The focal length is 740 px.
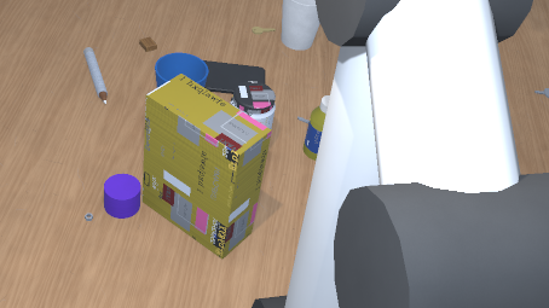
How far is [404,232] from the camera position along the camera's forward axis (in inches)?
13.76

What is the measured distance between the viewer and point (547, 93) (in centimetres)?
137.7

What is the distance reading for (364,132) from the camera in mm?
521

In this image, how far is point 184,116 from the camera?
0.89 metres

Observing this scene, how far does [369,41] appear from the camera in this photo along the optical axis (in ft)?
1.47

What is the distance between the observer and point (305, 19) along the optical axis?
1.30m

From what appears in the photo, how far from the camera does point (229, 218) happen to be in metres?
0.93

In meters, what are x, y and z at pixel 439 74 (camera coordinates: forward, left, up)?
(0.405, -0.092, 0.044)

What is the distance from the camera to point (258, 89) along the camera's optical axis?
1.08 m

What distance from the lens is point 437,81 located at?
404mm
